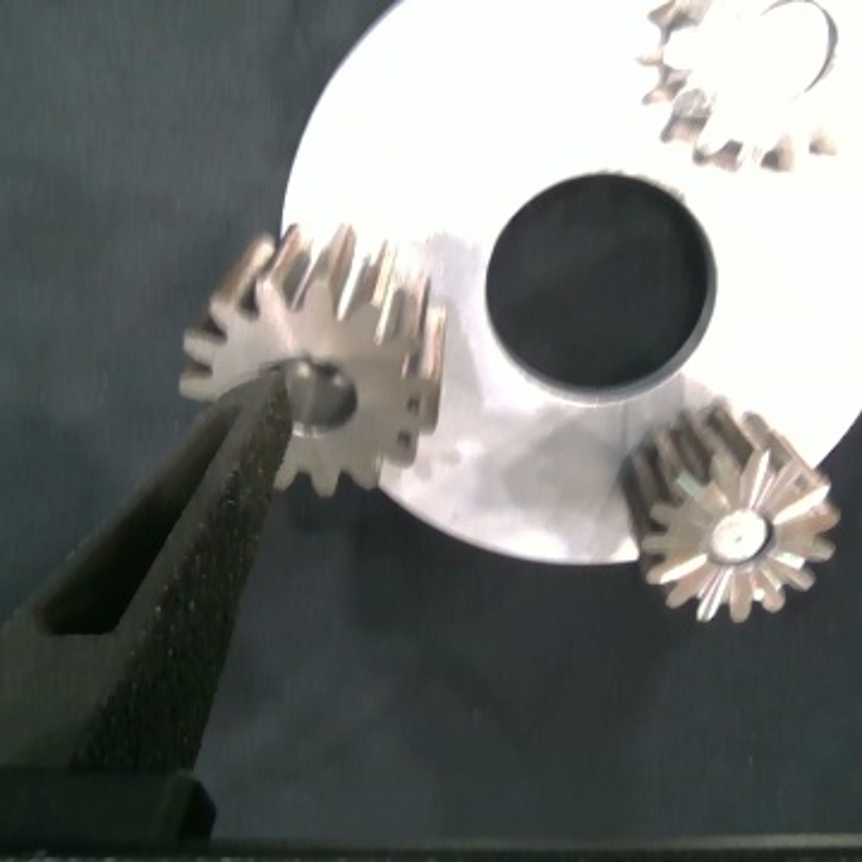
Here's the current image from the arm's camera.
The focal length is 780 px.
Is the smaller gear @ (x=733, y=513) narrow enough to be grasped by fingers that can open only to 9.7 centimetres? Return JSON. Answer: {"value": true}
Tell me whether the larger gear @ (x=772, y=63) needs to go down or up in the image to reach the smaller gear @ (x=733, y=513). Return JSON. Answer: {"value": "down"}
